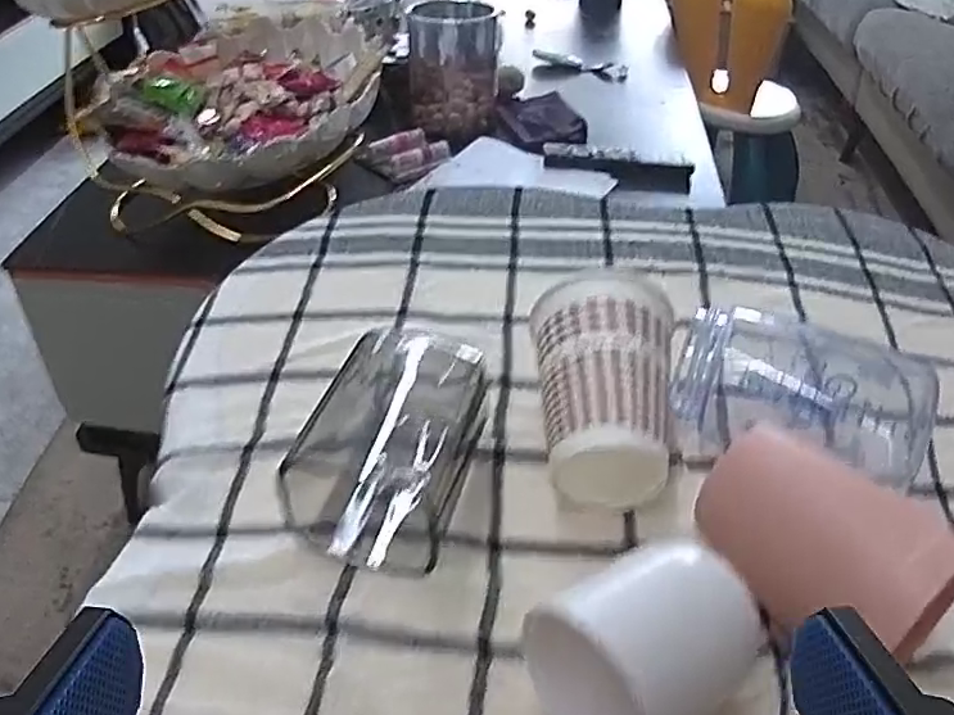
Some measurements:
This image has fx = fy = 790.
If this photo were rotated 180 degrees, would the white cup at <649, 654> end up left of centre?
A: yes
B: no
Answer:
A: yes
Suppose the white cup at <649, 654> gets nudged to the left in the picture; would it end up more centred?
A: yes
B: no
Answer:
A: yes
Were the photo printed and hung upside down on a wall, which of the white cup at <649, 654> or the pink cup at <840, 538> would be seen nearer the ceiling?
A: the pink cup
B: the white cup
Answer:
B: the white cup
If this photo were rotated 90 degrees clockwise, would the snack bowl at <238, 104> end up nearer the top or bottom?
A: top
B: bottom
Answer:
A: top
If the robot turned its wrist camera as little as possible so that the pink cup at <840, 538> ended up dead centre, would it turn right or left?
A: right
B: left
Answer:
A: right
